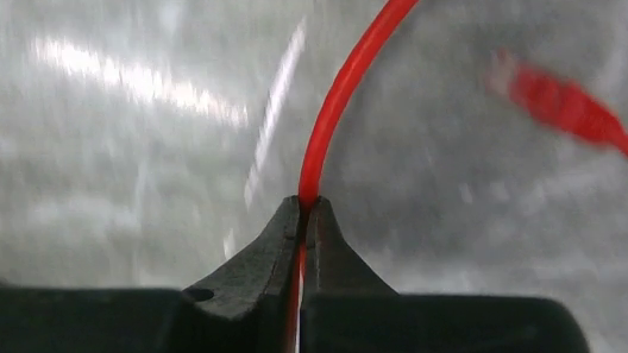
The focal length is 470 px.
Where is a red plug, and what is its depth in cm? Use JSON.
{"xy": [558, 103], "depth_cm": 13.8}
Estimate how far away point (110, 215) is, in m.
0.166
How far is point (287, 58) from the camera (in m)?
0.141
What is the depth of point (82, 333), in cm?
3.3
